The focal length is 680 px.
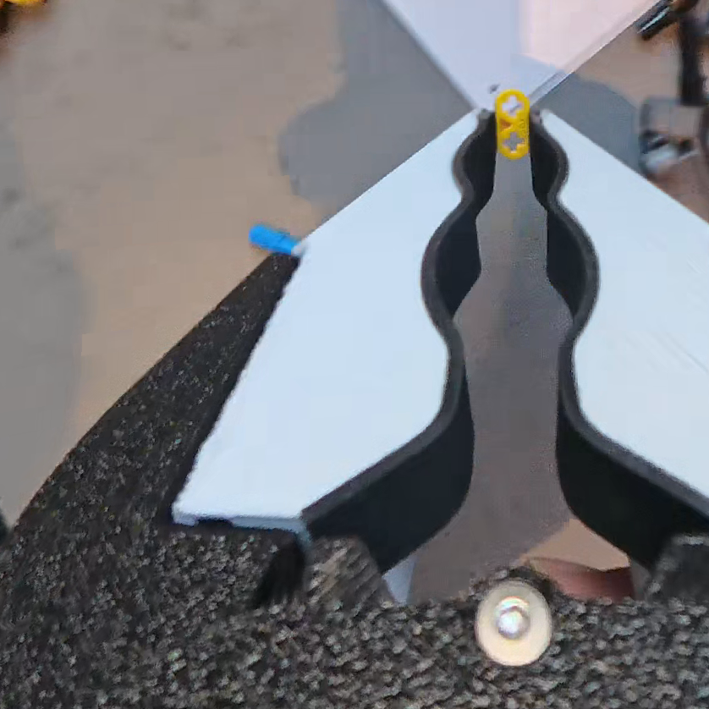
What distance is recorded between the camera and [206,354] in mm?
88

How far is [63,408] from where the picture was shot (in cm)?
22.6

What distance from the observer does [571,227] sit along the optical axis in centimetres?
9.5

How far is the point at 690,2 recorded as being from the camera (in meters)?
0.145

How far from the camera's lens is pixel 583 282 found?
0.094 m

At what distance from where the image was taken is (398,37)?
0.169 meters

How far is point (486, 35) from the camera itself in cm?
16.4

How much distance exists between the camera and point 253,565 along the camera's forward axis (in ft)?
0.226

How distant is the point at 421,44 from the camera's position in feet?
0.553
